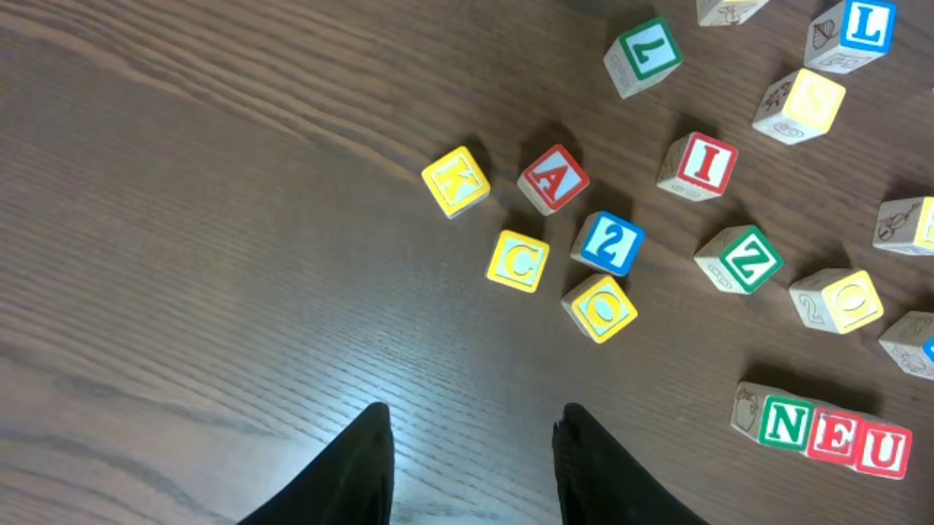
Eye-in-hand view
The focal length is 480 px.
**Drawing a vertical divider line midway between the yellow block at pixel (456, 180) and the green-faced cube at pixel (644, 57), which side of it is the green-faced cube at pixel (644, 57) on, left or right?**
right

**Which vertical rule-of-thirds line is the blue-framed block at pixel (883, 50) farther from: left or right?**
left

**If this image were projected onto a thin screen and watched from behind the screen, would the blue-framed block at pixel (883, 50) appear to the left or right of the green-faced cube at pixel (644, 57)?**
left

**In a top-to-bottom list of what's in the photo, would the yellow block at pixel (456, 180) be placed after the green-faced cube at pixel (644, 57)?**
yes

